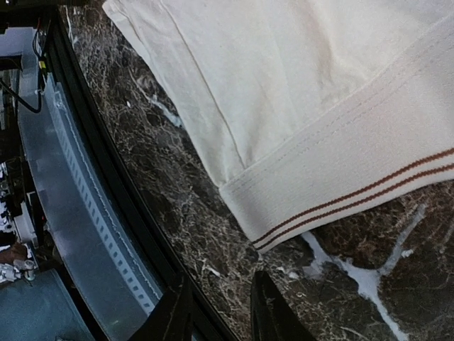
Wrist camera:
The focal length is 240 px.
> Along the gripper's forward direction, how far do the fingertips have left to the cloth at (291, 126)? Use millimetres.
28 millimetres
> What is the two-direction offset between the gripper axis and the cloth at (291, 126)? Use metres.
Right by 0.027 metres; up by 0.063 metres
